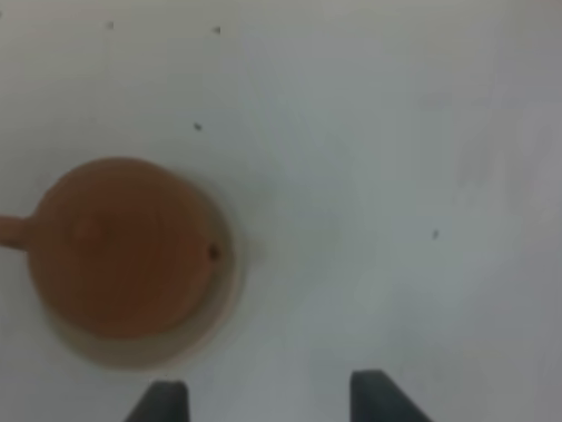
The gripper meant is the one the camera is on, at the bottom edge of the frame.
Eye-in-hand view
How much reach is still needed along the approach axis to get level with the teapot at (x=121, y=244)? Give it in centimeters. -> 18.0 centimeters
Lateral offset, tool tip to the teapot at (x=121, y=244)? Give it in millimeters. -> Left: 50 millimeters
